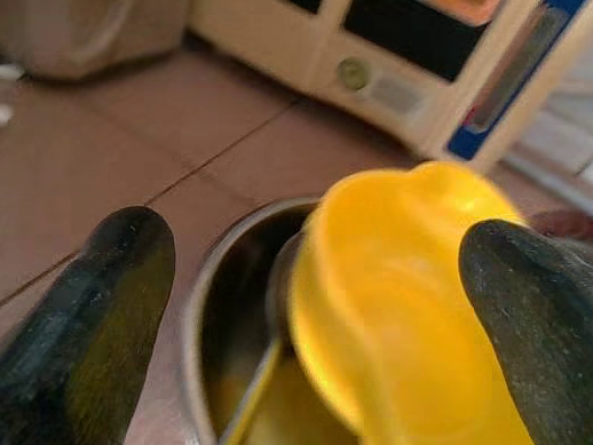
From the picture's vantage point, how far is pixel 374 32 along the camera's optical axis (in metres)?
0.257

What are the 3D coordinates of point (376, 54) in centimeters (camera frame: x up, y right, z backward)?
(9.7, 4.6, -26.3)

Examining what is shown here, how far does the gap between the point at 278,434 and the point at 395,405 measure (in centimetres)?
4.1

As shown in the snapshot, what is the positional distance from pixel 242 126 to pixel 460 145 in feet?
0.435

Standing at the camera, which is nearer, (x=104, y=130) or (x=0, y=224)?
(x=0, y=224)

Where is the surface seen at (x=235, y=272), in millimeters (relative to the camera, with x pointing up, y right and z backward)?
(-17, -21, -161)

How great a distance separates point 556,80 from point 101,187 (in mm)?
240

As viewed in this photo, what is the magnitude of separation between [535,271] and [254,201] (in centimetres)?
17.2

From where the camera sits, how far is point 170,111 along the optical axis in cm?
26.5

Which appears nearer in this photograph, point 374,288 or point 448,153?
point 374,288

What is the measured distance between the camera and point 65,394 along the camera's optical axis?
0.056 m

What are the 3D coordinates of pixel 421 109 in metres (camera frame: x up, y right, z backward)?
(0.067, 0.074, -0.271)

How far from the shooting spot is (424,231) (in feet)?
0.640

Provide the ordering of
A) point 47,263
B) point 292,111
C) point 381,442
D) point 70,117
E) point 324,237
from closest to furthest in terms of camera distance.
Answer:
point 381,442 → point 324,237 → point 47,263 → point 70,117 → point 292,111

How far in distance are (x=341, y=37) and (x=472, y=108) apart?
0.085 meters

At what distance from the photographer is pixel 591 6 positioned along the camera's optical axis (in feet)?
0.719

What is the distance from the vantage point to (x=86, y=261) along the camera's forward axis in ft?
0.243

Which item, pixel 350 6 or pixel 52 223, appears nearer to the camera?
pixel 52 223

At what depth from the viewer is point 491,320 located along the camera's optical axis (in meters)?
0.090

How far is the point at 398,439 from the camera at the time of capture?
0.348ft

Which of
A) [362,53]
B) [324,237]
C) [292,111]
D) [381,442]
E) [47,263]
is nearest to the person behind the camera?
[381,442]

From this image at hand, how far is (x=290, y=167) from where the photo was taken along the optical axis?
0.268 metres

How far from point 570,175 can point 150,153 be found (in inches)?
14.38
